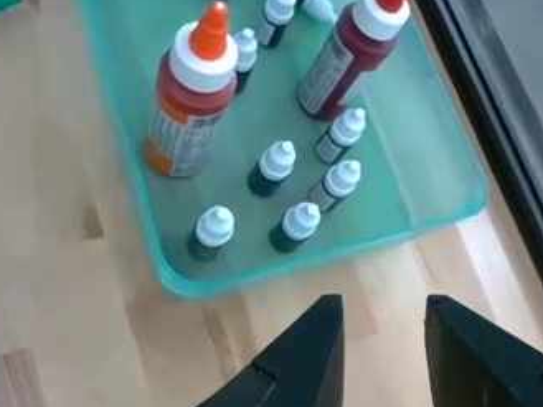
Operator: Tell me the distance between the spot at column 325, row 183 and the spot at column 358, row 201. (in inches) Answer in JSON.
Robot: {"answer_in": 1.7}
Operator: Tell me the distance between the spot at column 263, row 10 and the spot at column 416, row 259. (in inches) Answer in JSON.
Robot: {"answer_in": 7.9}
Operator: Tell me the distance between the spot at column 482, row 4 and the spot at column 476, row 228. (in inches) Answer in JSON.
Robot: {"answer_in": 69.7}
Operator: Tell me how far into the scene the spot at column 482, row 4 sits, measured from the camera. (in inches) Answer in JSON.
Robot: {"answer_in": 73.3}
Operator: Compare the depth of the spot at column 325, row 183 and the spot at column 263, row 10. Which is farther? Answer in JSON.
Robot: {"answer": "spot at column 263, row 10"}
